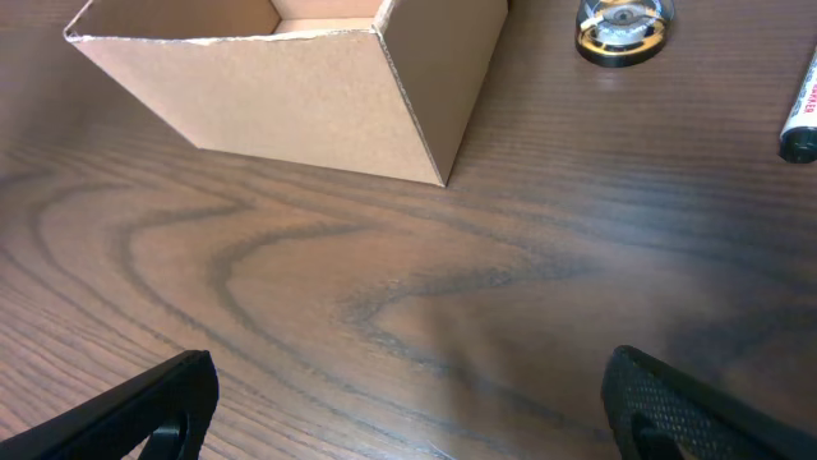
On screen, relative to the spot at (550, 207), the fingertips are lower.
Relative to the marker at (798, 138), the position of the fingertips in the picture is lower.
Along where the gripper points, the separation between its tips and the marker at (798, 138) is 4 inches.
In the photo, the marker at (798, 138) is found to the right of the gripper.
